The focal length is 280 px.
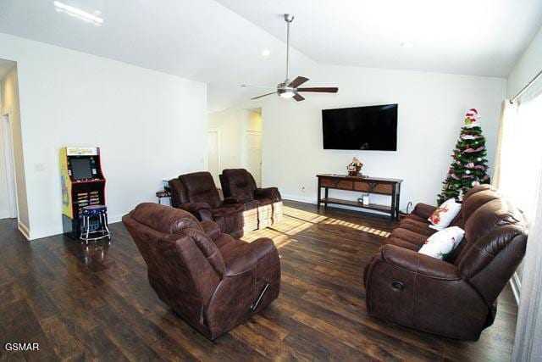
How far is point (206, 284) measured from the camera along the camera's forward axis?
1.97 meters

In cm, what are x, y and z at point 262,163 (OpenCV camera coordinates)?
(-27, -54, 832)

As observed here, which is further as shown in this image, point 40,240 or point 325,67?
point 325,67

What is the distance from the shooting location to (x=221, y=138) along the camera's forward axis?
9297mm

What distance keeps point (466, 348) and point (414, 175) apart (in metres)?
4.19

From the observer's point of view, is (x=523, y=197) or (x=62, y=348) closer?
(x=62, y=348)

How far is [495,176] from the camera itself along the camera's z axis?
3.71 m

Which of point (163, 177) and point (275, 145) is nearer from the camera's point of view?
point (163, 177)

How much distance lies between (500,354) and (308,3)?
12.8 feet

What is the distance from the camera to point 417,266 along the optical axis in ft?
6.93

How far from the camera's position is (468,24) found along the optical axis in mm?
2920

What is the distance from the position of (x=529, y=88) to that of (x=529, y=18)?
76 cm

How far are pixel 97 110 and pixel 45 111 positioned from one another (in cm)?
75

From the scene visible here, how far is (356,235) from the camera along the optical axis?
4672mm

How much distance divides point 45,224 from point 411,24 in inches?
235

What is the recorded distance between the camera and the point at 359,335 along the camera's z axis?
2.21 meters

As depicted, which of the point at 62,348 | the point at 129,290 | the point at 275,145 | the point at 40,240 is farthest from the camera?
the point at 275,145

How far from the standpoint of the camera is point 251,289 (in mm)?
2287

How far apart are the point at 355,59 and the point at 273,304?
489 cm

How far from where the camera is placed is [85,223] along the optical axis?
4.32 m

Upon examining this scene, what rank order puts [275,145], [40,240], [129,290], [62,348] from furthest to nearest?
[275,145], [40,240], [129,290], [62,348]

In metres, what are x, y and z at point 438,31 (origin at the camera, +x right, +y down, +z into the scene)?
(1.99, -1.77, 3.28)

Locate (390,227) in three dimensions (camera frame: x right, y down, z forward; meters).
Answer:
(2.25, 0.88, 5.18)
